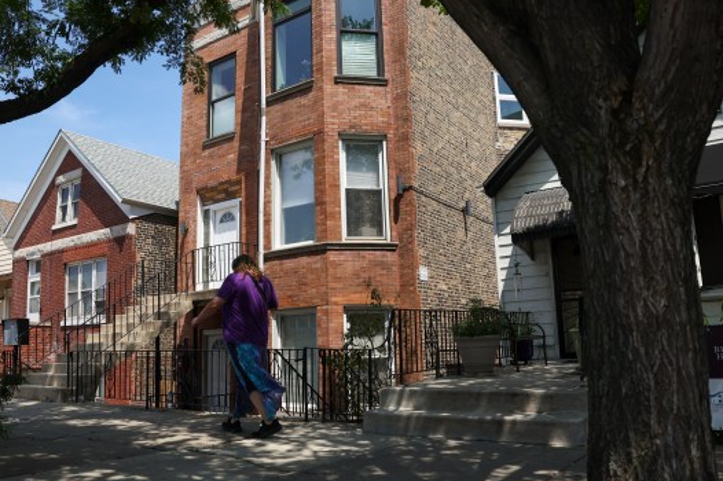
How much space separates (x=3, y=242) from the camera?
25259mm

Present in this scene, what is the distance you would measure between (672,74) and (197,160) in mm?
13205

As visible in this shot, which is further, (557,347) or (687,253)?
(557,347)

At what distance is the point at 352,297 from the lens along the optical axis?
39.7 ft

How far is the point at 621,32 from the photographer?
3.24 m

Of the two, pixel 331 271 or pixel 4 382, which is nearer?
pixel 4 382

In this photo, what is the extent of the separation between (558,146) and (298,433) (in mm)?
4929

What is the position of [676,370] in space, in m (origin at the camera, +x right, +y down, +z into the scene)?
(1.37, 0.57, 2.87)

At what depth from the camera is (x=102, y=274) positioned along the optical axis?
1787 centimetres

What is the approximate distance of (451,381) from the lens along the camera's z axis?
8.57 m

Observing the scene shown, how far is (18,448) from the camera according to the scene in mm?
6365

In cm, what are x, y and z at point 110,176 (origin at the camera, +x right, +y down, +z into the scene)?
(-721, -184, 1840)

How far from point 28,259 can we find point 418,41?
14.5 m

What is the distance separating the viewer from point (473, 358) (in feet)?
30.6

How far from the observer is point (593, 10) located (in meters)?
3.21

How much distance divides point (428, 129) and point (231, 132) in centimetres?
439

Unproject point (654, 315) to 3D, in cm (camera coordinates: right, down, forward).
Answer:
(130, 33, 291)

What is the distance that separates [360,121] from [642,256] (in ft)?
33.9

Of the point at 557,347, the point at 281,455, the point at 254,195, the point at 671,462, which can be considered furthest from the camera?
the point at 254,195

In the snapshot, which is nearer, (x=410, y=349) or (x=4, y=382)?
(x=4, y=382)

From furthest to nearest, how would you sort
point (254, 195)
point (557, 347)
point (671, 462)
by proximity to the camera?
point (254, 195)
point (557, 347)
point (671, 462)

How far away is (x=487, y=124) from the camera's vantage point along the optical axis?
16.2 m

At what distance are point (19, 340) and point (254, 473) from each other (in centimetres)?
1255
